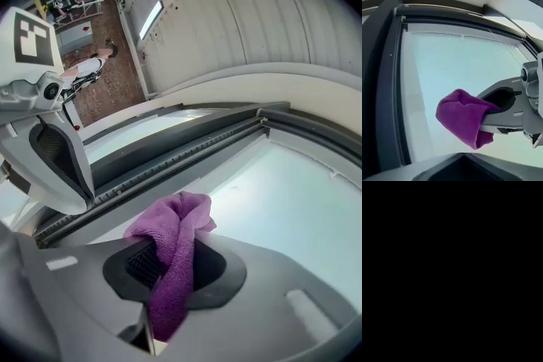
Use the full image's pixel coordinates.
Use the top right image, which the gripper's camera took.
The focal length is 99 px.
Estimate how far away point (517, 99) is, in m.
0.126
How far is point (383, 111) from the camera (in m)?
0.129
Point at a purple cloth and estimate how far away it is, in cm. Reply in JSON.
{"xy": [462, 117], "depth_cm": 15.1}
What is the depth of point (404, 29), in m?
0.342
